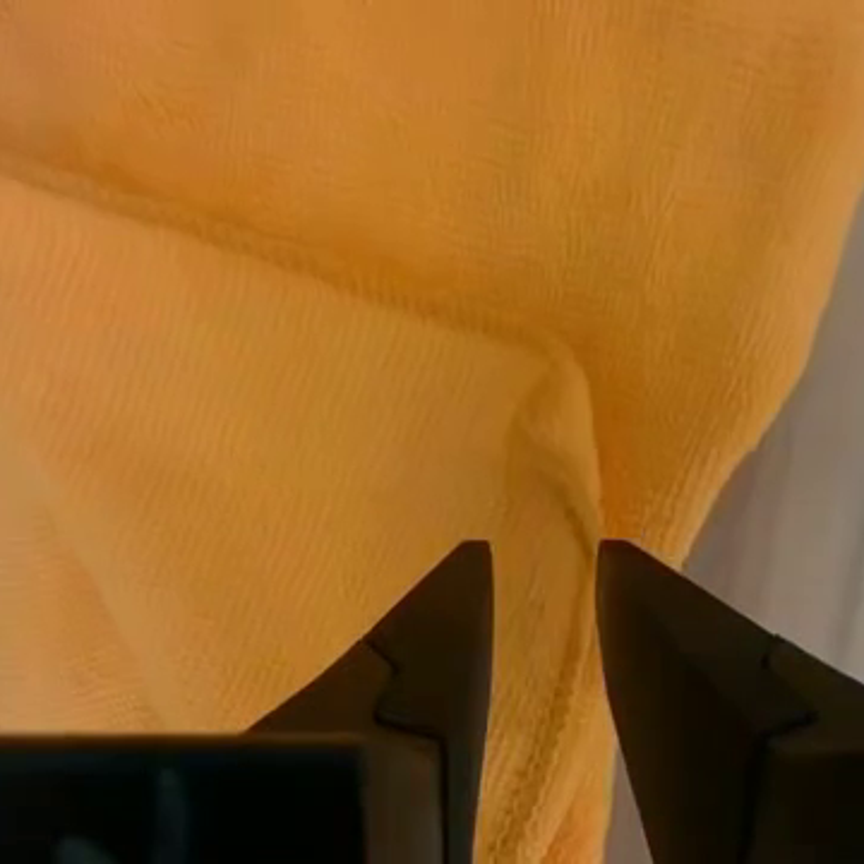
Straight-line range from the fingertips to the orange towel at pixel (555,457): 3.0 cm.
